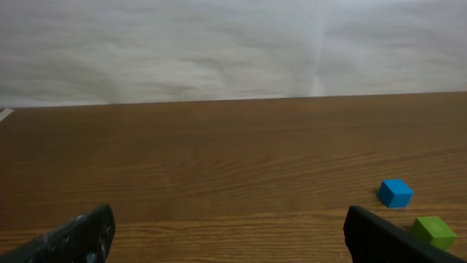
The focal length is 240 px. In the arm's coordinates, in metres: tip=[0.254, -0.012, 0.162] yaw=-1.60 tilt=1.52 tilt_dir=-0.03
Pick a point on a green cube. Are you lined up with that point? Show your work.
Green cube: pixel (432, 230)
Spot straight below the gripper: below the image
Offset right in the image ~ 0.214 m
Offset up in the image ~ 0.118 m
Image right, in the arm's axes = (cos(yaw), sin(yaw)) = (cos(-1.60), sin(-1.60)) = (-0.029, -1.000)
Image up, in the arm's axes = (-sin(yaw), cos(yaw)) = (1.000, -0.029)
Move = offset right * image right + offset up * image up = 0.214 * (-0.029, -1.000) + 0.118 * (1.000, -0.029) = (0.112, -0.217) m
New position = tip + move = (0.254, -0.012) + (0.112, -0.217) = (0.366, -0.229) m
Length of the move = sqrt(0.112**2 + (-0.217)**2) = 0.244 m
Lined up (within 0.02 m)? 0.244 >= 0.02, so no
